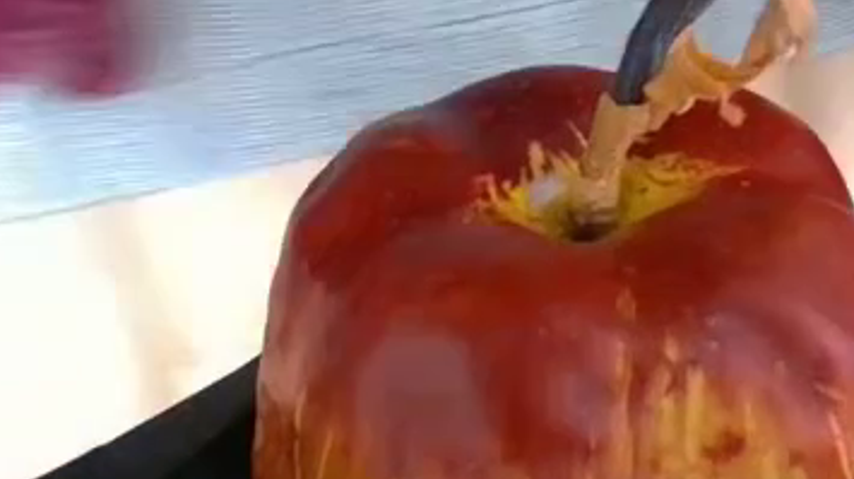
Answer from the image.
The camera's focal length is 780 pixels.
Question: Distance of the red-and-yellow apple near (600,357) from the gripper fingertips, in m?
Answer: I'd put it at 0.05 metres.

